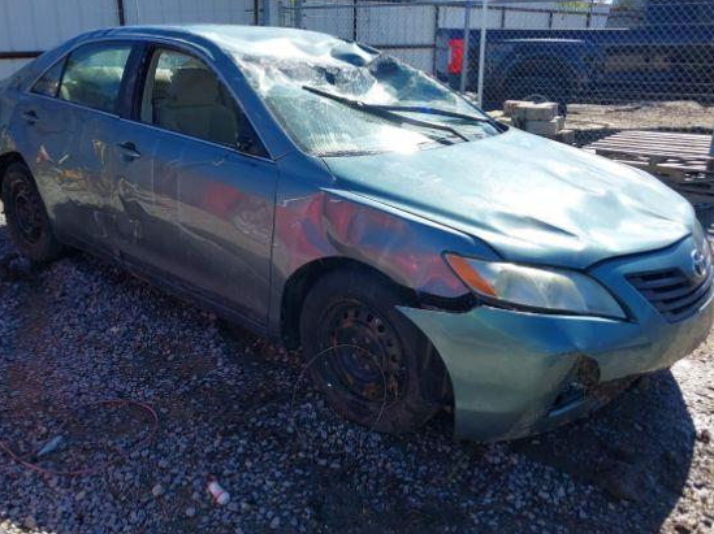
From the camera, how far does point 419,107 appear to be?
3858mm

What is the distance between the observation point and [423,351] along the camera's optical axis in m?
2.63

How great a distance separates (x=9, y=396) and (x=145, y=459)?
906 mm

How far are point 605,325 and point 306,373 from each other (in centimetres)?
142

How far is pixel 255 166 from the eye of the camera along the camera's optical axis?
311 centimetres

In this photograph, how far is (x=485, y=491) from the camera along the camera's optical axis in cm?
270

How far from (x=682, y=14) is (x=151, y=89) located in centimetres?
1004

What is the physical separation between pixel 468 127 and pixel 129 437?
93.7 inches

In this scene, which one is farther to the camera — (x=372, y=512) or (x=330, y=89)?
(x=330, y=89)

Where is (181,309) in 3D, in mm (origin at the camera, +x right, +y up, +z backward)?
(-1035, -253, -4094)

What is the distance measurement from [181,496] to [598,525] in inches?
61.0

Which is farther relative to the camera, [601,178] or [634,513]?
[601,178]

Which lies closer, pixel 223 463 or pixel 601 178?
pixel 223 463

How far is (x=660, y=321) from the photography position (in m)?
2.58

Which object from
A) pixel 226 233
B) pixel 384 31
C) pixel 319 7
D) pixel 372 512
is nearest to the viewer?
pixel 372 512

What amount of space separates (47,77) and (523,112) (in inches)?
231

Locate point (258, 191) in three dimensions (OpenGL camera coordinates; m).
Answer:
(-0.44, 0.33, -3.07)

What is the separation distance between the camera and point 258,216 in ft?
10.1

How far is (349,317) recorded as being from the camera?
2.86 metres

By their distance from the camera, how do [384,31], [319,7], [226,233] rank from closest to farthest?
[226,233] → [319,7] → [384,31]

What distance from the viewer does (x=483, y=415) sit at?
8.38 ft

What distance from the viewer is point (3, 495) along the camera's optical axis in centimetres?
263

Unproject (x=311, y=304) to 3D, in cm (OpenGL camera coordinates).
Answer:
(-19, -16, -297)
